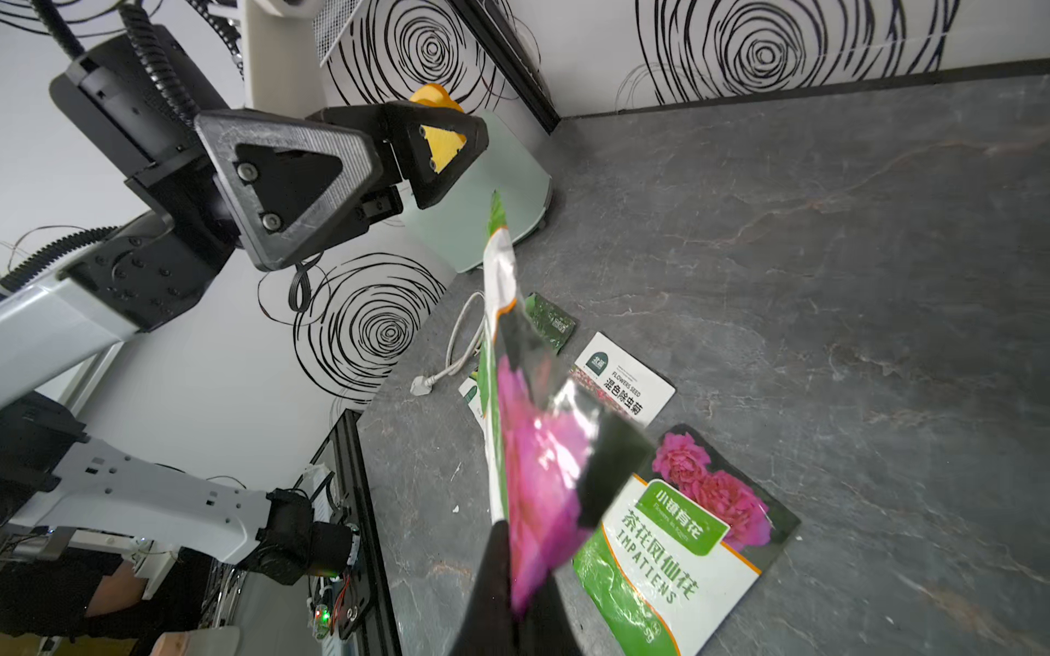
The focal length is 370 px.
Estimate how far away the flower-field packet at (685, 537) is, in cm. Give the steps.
Physical size ~ 14.7 cm
Opposite edges: (611, 627), (740, 471)
Size in pixels = sqrt((740 - 611)**2 + (627 - 471)**2) = 202 px
Depth = focal length * physical size / size in pixels = 370 * 14.7 / 202 = 26.9 cm
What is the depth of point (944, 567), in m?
0.192
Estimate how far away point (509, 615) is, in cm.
6.4
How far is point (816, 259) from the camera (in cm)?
29.9
